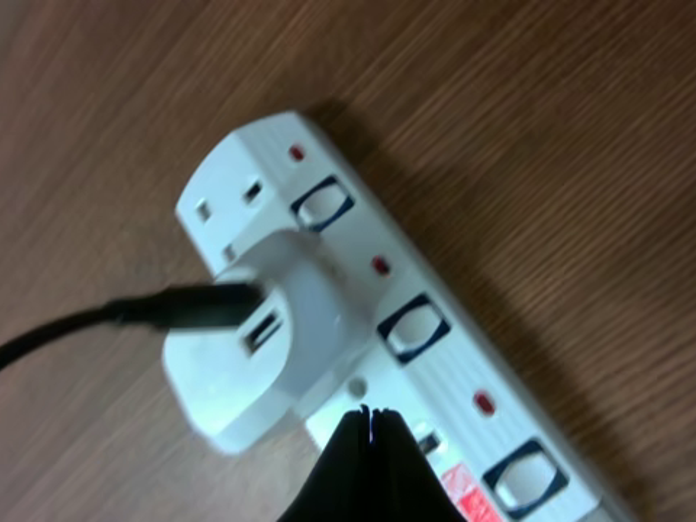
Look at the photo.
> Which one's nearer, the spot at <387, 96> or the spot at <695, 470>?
The spot at <695, 470>.
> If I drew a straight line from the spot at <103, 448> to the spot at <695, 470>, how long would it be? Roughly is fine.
Roughly 262 mm.
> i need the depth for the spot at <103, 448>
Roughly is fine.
Roughly 252 mm.
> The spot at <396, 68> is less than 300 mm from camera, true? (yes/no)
Yes.
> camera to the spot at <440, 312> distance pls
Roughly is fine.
Roughly 148 mm.
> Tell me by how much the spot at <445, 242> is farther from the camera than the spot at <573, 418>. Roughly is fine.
Roughly 22 mm.
